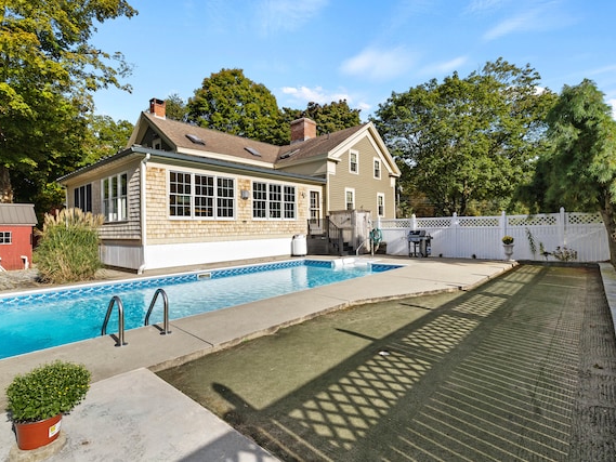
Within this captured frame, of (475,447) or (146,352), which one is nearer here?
(475,447)

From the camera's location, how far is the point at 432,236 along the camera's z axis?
13.8 meters

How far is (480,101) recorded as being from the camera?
21656 millimetres

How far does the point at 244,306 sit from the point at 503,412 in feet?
13.0

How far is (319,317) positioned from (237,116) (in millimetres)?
28978

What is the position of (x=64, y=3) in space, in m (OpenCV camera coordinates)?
(-11.46, -10.73, 15.63)

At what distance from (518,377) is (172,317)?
5.41m

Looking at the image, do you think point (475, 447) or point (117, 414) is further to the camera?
point (117, 414)

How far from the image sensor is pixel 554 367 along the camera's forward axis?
3.02 metres

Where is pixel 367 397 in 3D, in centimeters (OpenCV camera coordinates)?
(48, 132, 253)

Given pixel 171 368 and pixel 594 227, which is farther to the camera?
pixel 594 227

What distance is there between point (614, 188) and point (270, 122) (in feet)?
92.3

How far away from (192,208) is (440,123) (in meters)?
17.1

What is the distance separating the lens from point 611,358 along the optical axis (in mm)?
3132

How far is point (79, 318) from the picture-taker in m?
5.96

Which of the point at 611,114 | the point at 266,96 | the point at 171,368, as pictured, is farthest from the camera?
the point at 266,96

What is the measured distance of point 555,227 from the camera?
10876 millimetres

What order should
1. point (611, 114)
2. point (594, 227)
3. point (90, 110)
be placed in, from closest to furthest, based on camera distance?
point (611, 114)
point (594, 227)
point (90, 110)

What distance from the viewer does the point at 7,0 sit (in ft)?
43.6

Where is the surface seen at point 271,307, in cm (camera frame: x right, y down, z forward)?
(-59, 125, 526)

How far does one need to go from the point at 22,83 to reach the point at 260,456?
64.2 feet

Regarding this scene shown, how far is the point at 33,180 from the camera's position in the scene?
63.0 ft

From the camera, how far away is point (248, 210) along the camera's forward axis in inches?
501
